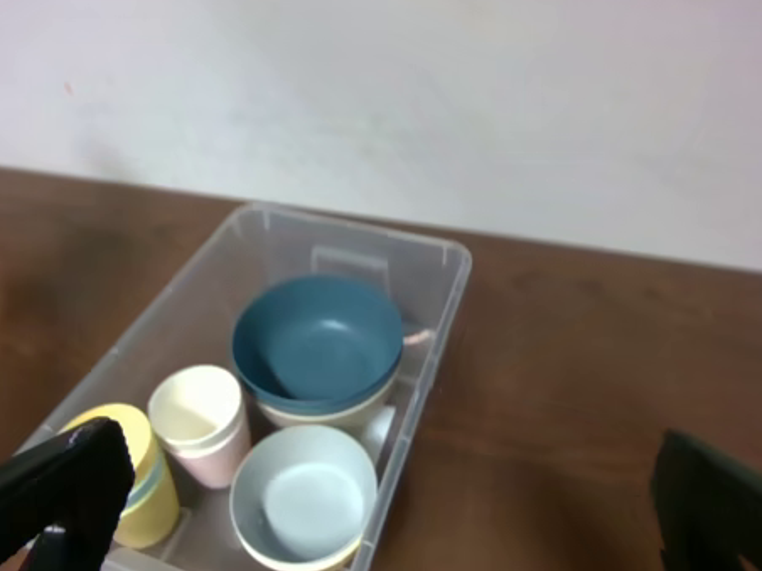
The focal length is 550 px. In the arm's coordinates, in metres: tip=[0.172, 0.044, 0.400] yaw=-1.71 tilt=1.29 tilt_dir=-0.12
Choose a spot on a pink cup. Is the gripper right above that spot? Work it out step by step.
Pink cup: pixel (194, 405)
Where the gripper would land: below the image
Error right in the image ≈ -0.187 m
Error up in the image ≈ 0.237 m
Image right, in the arm's axes = (cos(yaw), sin(yaw)) = (cos(-1.71), sin(-1.71)) = (-0.139, -0.990)
Image up, in the arm's axes = (-sin(yaw), cos(yaw)) = (0.990, -0.139)
Move = error right × image right + error up × image up = -0.187 × (-0.139, -0.990) + 0.237 × (0.990, -0.139) = (0.261, 0.152) m
New position = tip + move = (0.172, 0.044) + (0.261, 0.152) = (0.433, 0.196) m
Distance to move = √(0.261² + 0.152²) = 0.302 m
Lined up (within 0.02 m)? 0.302 ≥ 0.02, so no
